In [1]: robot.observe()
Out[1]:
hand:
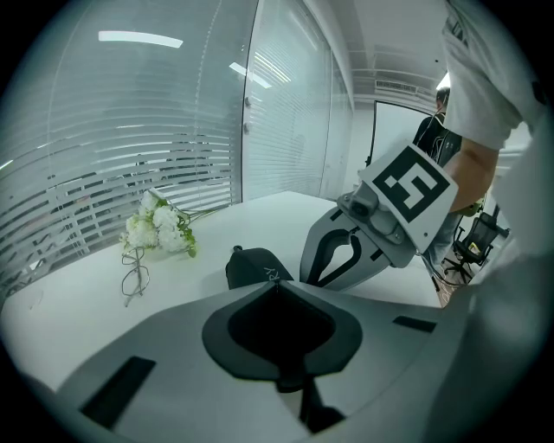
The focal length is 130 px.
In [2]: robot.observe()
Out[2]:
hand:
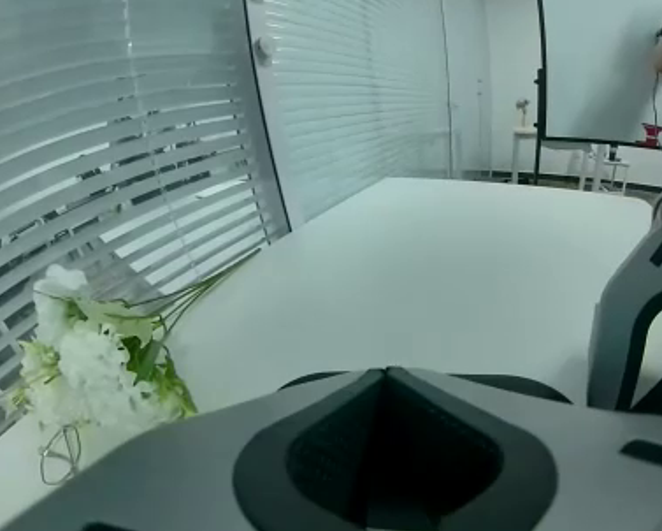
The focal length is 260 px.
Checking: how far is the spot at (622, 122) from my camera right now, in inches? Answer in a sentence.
Its depth is about 24.6 inches.
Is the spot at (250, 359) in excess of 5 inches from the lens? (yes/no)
Yes
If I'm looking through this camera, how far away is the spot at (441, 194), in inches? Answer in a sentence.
It's roughly 18.7 inches from the lens.
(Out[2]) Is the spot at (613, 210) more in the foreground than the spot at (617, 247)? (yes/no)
No
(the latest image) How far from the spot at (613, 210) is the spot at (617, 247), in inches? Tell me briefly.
Around 6.1 inches.
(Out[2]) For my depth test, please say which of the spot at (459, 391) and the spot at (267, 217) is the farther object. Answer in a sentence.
I think the spot at (267, 217).
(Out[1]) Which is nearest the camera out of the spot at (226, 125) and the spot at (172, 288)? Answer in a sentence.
The spot at (172, 288) sits closer.
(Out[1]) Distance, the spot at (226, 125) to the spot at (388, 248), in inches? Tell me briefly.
Just about 19.2 inches.
